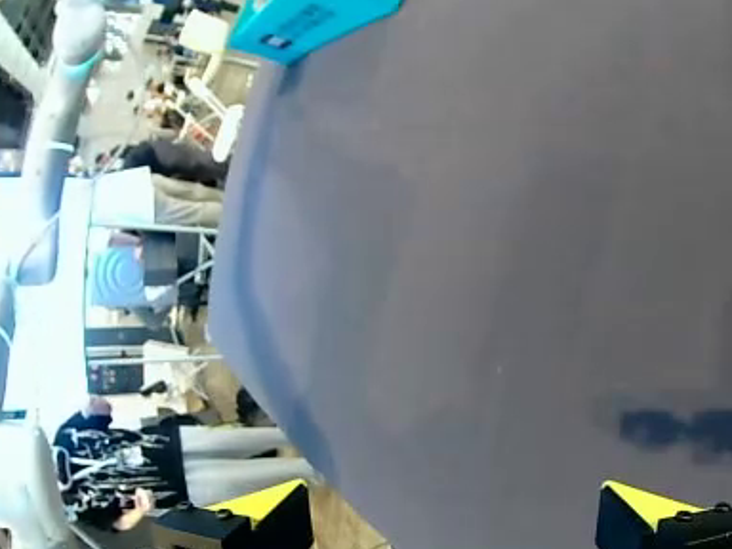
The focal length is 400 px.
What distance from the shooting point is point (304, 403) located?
54.6cm

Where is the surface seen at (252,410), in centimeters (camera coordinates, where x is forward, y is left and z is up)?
(263.2, 82.9, -91.0)

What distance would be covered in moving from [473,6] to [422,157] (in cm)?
18.7

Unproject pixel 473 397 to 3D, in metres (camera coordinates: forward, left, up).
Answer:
(0.311, -0.088, -0.101)

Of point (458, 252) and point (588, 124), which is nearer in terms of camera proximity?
point (588, 124)

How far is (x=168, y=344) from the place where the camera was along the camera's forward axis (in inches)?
167.75

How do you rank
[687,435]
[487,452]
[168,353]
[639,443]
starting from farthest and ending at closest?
1. [168,353]
2. [487,452]
3. [639,443]
4. [687,435]

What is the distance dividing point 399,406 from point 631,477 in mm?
235

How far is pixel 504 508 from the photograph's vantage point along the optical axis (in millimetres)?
272

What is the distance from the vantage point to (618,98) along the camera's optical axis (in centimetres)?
23.0

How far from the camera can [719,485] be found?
14.4 cm

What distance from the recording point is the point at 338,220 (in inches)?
19.78

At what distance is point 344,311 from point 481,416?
0.221m

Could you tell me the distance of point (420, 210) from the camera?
0.383 metres

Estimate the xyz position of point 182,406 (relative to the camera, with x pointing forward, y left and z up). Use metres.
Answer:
(3.865, 2.058, -1.305)

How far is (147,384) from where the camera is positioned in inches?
160.10

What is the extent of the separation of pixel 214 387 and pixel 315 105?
370.1 centimetres

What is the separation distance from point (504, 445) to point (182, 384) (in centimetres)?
435.7

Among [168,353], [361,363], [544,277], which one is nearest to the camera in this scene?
[544,277]

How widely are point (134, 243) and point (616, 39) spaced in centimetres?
294.1

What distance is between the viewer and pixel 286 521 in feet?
0.298

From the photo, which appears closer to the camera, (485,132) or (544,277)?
(544,277)

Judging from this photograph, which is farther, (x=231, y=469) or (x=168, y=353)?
(x=168, y=353)
